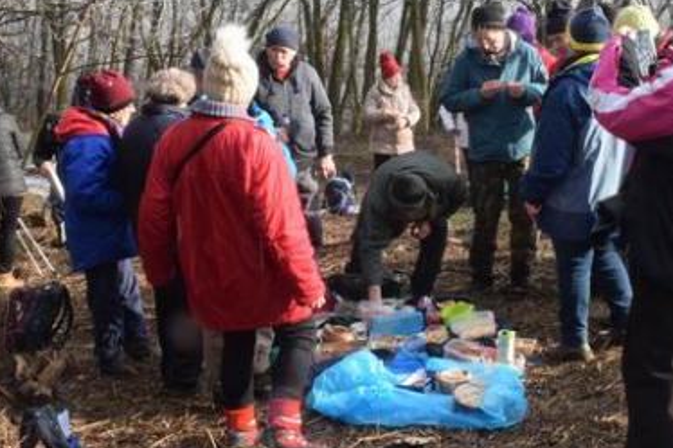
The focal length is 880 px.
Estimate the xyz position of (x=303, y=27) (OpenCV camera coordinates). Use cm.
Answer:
(-66, -391, 1741)

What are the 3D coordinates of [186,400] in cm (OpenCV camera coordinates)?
(-68, 80, 424)

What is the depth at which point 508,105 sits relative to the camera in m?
5.19

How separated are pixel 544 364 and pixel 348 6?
11.9m

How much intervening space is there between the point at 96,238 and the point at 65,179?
0.32 m

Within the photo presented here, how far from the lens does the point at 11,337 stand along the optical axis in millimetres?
4673

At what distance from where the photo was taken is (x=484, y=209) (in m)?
5.44

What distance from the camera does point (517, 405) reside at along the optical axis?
3795mm

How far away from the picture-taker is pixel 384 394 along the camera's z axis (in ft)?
12.9

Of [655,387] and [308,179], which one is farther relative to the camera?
[308,179]

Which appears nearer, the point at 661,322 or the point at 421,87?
the point at 661,322

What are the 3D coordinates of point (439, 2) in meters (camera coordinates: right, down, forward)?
(2.25, -4.83, 18.74)

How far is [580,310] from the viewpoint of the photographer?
14.0 feet

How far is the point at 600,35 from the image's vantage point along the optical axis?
13.0ft

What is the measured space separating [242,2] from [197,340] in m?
18.3

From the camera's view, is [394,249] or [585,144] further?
[394,249]

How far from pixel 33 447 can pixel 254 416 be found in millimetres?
931

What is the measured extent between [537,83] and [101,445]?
3132 mm

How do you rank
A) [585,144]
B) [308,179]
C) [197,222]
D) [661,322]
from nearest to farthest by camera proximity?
[661,322]
[197,222]
[585,144]
[308,179]

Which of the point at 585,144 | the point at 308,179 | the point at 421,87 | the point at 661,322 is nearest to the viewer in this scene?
the point at 661,322

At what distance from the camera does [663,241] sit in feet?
7.95

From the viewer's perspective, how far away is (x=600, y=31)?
3.98 meters

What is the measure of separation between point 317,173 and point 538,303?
3.10 meters
